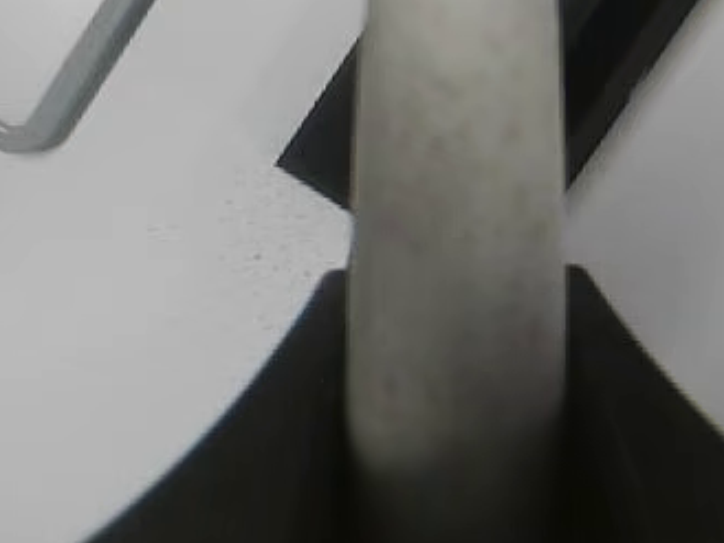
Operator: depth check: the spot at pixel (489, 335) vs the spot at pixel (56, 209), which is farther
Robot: the spot at pixel (56, 209)
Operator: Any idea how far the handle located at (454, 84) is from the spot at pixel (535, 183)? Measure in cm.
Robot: 1 centimetre
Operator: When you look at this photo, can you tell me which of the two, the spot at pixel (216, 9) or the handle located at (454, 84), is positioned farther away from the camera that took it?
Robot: the spot at pixel (216, 9)
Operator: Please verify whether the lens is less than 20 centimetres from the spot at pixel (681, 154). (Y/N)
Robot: N
